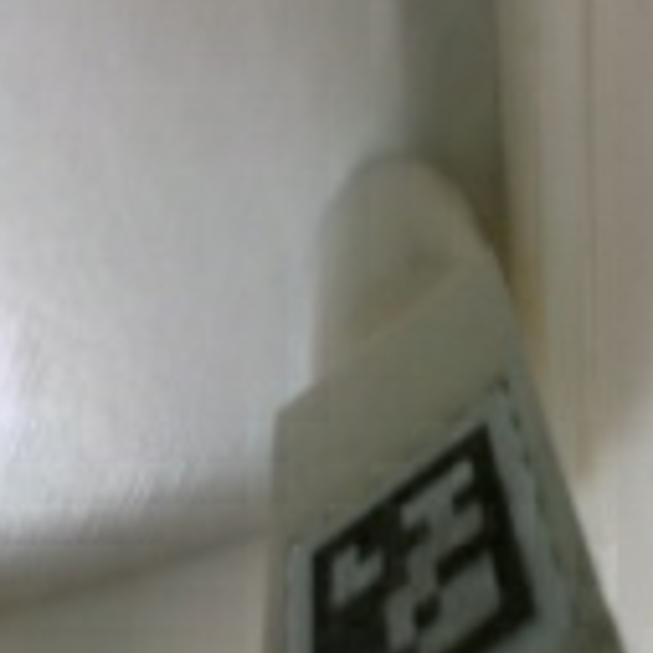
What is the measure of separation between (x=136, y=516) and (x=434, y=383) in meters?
0.07

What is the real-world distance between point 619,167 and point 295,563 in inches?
2.11

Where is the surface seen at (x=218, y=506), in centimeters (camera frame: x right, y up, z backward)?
(-1.9, -1.8, -14.3)

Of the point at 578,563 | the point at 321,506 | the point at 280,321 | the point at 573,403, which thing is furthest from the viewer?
the point at 280,321

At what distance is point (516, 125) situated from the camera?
11.5 centimetres

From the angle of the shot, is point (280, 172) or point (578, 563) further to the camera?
point (280, 172)

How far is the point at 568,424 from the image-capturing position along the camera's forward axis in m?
0.12

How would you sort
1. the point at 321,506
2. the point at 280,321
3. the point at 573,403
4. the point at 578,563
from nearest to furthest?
the point at 578,563 < the point at 321,506 < the point at 573,403 < the point at 280,321

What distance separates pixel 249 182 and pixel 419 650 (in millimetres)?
70

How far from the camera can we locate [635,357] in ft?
0.37

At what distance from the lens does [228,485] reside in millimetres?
142

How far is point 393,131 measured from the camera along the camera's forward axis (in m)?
0.13

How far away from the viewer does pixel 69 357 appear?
13.6 centimetres

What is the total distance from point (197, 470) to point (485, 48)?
62 mm

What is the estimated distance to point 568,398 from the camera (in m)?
0.11

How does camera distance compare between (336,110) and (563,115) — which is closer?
(563,115)

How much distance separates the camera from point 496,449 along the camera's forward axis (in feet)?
0.26

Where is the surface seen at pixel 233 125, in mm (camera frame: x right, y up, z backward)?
(-14, 17, -128)

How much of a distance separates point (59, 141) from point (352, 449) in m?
0.06

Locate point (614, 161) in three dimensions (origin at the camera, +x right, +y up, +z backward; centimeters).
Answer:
(3.8, 1.2, -10.5)

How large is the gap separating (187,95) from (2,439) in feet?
0.15

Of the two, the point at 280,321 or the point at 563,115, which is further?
the point at 280,321

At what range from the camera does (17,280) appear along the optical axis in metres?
0.13
